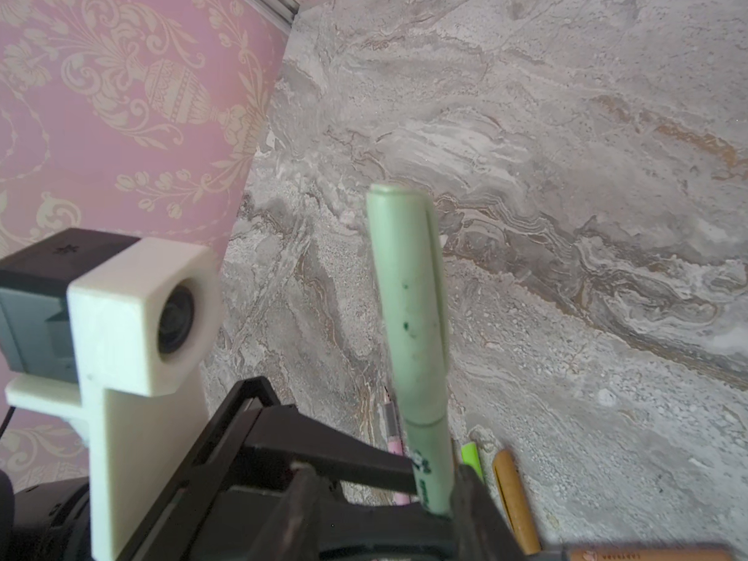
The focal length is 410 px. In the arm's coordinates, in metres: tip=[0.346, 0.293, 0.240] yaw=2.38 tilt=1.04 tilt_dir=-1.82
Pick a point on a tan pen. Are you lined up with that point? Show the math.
Tan pen: pixel (578, 560)
Spot straight below the gripper: (439, 483)
Error right in the picture ~ -0.027 m (measured in the arm's xy plane; from this camera angle, the point appears right of the landing spot)
Error up in the picture ~ -0.054 m
Picture right, in the arm's axes = (cos(yaw), sin(yaw)) = (cos(2.38), sin(2.38)) = (-0.724, 0.690)
Picture up, in the arm's axes = (-sin(yaw), cos(yaw)) = (-0.690, -0.724)
Move = error right * picture right + error up * picture up = -0.027 * (-0.724, 0.690) + (-0.054) * (-0.690, -0.724) = (0.057, 0.020) m
Goal = tip + move = (0.346, 0.293) + (0.057, 0.020) = (0.403, 0.313) m
Length of the move = sqrt(0.057**2 + 0.020**2) = 0.060 m
Lined up (within 0.02 m)? 0.060 >= 0.02, so no
